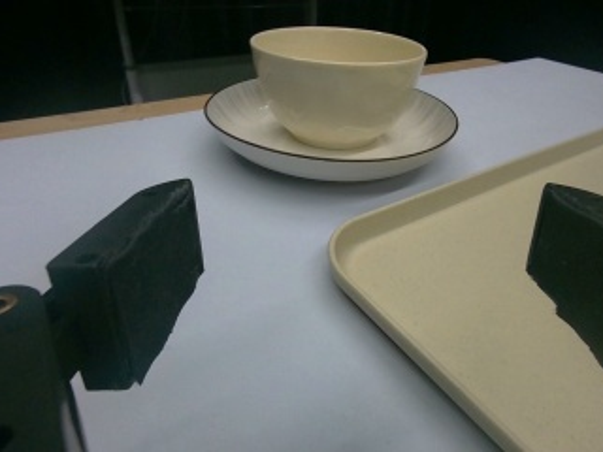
Checking the empty cream tray at (464, 255) against the white saucer at (238, 121), the farther from the camera turns out to be the white saucer.
Weighing the cream bowl at (338, 81) against the point at (477, 298) for camera distance, the nearer is the point at (477, 298).
How much farther the point at (100, 172) is than the point at (509, 379) from the camera: thirteen centimetres.
In this image, the depth of the point at (185, 283) is roughly nine centimetres.
